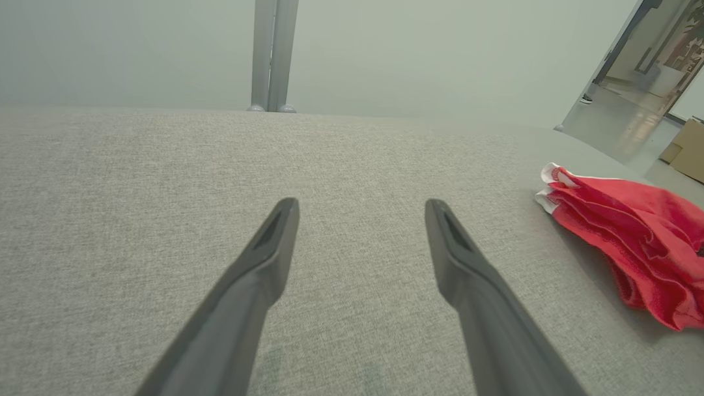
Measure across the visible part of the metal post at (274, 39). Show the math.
Physical size ≈ 7.3 cm
Edge pixels: (253, 38), (293, 40)
Size in pixels = √((293 - 253)² + (40 - 38)²) = 40 px
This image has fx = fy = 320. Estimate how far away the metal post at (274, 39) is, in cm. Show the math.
Depth = focal length × physical size / size in pixels = 320 × 7.3 / 40 = 58.4 cm
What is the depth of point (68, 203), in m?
0.186
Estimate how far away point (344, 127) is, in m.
0.369
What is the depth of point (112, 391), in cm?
12.1
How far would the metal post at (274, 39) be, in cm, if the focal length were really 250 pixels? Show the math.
Depth = focal length × physical size / size in pixels = 250 × 7.3 / 40 = 45.6 cm
